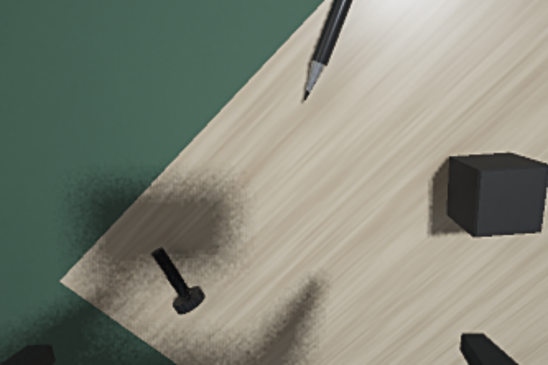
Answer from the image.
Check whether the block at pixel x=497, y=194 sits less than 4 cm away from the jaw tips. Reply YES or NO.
NO
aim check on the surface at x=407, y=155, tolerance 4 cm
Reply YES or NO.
NO
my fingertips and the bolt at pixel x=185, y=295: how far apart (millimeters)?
102 mm
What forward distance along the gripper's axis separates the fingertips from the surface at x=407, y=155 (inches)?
3.6 in
